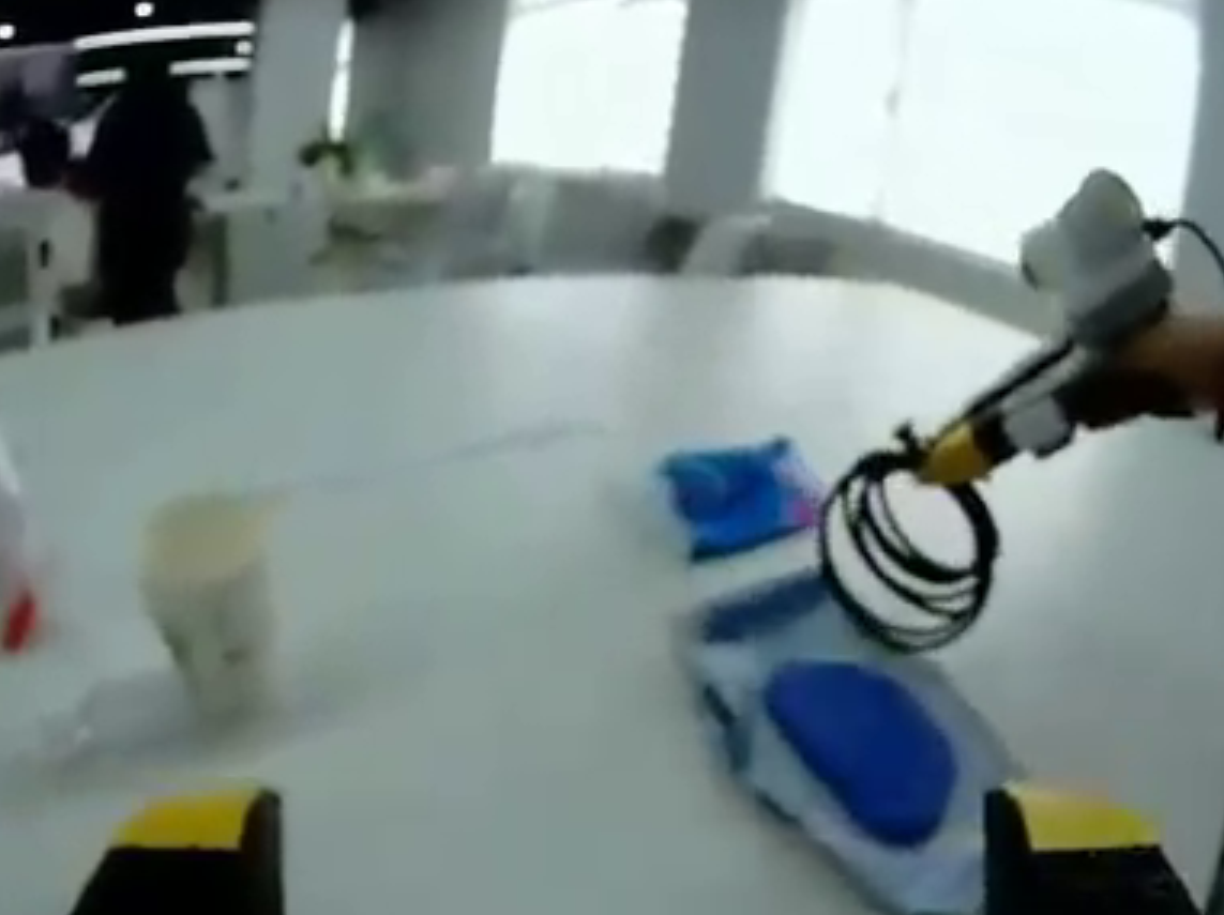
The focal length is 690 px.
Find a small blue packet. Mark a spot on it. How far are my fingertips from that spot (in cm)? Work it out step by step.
Where the fingertips would meet: pixel (616, 772), depth ≈ 12.4 cm
Small blue packet: pixel (740, 496), depth ≈ 47.3 cm
Ahead = object depth - fingertip depth = 47.3 - 12.4 = 34.9 cm
Right of the fingertips ≈ 8.0 cm
Down from the fingertips ≈ -6.0 cm
Distance = √(ahead² + right² + down²) = √(34.9² + 8.0² + (-6.0)²) = 36.3 cm
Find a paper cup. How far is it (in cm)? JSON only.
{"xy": [204, 540], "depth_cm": 25.3}
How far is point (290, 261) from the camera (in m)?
2.615
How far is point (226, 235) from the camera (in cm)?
235.3
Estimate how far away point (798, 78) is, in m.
2.424
